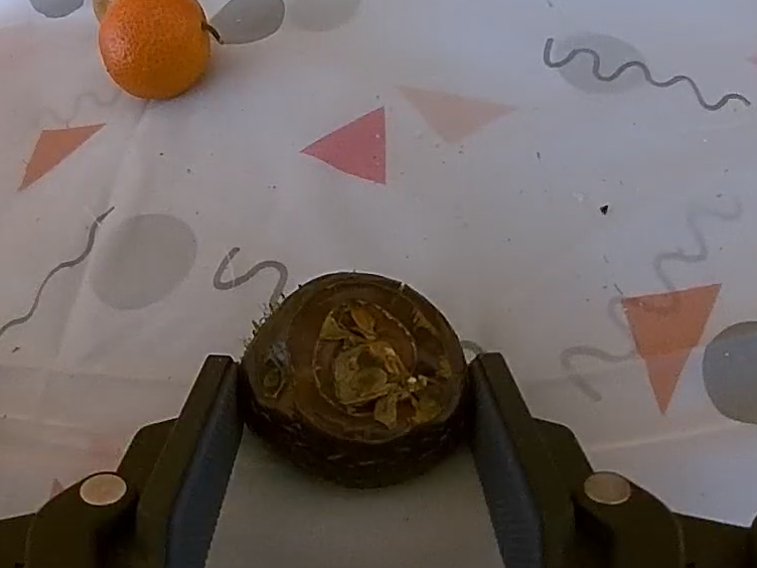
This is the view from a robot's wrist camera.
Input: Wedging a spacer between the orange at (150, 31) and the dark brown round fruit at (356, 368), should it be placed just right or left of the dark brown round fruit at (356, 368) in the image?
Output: left
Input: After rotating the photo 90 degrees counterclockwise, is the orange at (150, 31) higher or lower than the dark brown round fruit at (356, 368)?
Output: lower
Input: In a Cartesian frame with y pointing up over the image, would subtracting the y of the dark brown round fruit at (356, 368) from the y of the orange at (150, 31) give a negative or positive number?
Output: positive
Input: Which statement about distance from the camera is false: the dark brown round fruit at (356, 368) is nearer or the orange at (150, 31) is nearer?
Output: the orange is nearer
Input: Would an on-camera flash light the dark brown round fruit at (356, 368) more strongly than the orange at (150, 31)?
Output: yes
